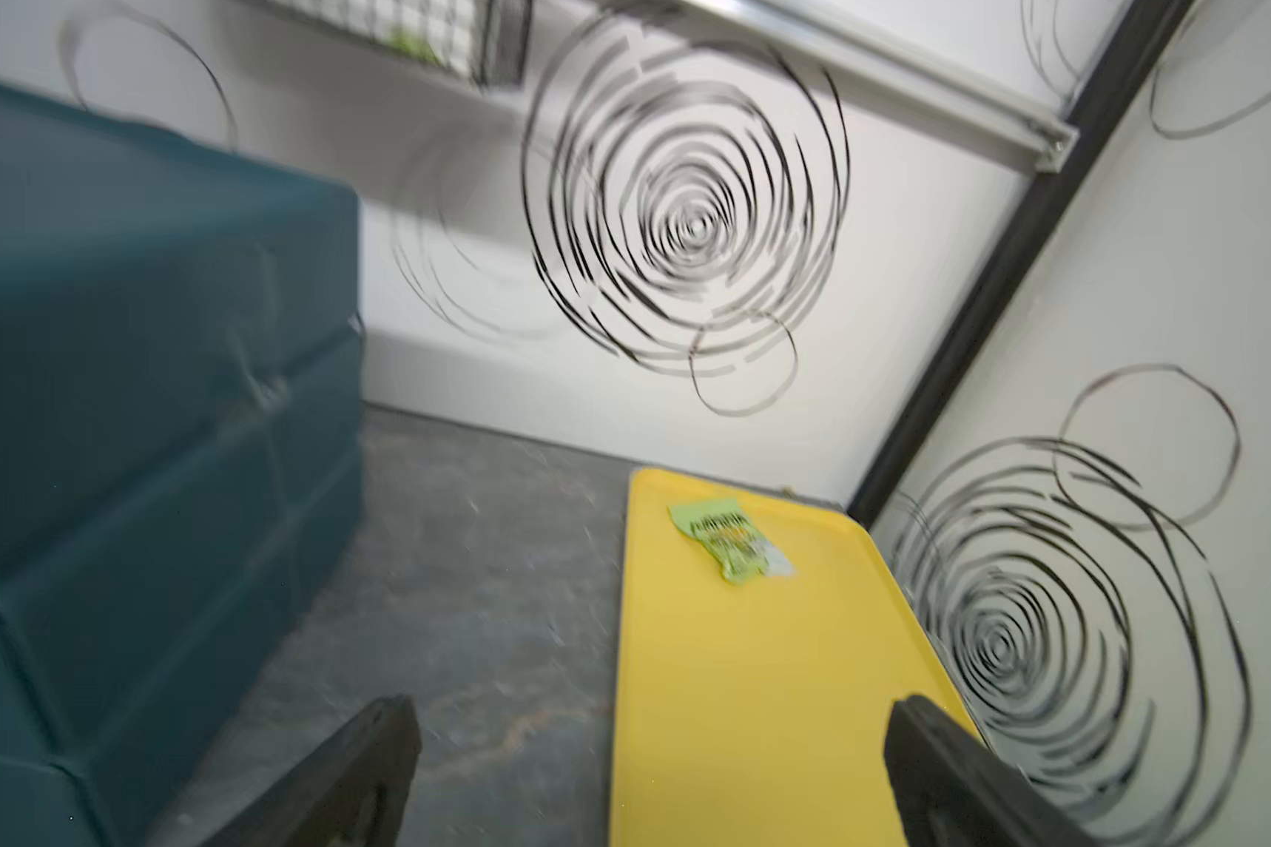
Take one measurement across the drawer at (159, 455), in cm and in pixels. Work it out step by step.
Physical size ~ 29.5 cm
Opposite edges: (159, 129), (159, 817)
Size in the image = 817 - 129 = 688 px
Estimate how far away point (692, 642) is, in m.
0.37
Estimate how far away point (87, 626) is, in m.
0.15
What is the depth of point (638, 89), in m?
0.44
